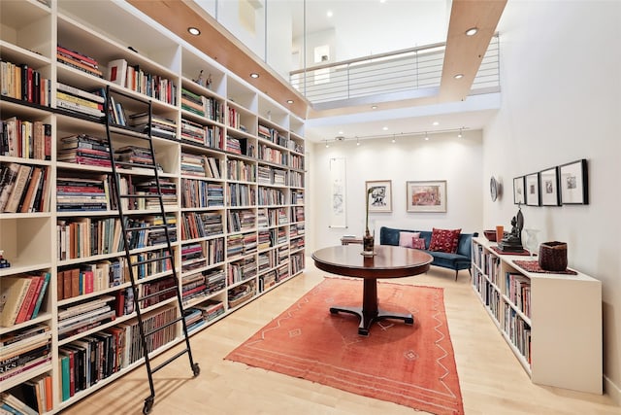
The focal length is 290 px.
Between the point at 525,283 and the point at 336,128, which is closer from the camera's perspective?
the point at 525,283

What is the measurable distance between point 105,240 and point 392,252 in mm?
2709

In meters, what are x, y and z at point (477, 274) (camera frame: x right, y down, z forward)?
(2.36, 0.94, 4.02)

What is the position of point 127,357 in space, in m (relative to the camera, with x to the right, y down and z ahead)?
(-1.39, 1.14, 2.17)

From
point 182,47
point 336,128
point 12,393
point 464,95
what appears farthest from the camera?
point 336,128

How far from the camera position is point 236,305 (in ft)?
11.2

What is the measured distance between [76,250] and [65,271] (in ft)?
0.46

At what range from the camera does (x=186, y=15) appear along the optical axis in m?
2.23

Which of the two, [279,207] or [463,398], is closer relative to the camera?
[463,398]

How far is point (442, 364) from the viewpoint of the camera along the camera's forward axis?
224 centimetres

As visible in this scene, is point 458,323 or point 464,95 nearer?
point 458,323

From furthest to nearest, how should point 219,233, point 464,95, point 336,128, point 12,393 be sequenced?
point 336,128 → point 464,95 → point 219,233 → point 12,393

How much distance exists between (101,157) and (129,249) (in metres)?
0.70

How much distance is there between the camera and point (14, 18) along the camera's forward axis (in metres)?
1.78

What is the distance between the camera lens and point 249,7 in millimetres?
4133

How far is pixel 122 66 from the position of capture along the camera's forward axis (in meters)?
2.21

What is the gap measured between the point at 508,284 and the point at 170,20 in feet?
12.2

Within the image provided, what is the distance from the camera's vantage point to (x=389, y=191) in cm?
637

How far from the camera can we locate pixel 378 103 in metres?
4.46

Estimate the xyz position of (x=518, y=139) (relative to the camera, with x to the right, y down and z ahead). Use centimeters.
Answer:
(260, -85, 357)

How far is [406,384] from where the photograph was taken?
79.0 inches

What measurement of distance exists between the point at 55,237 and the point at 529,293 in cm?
327

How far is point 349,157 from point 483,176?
2.78m
